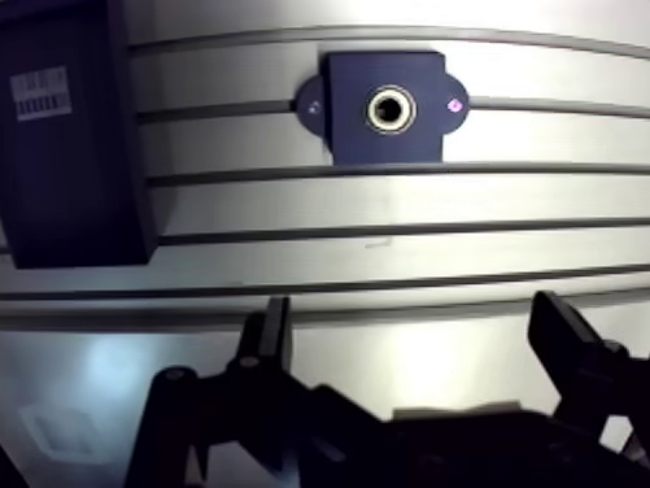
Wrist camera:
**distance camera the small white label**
31.2 cm

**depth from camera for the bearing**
31.5 cm

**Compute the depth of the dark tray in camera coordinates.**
35.2 cm

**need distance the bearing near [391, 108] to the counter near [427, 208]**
9.2 cm

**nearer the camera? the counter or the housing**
the housing

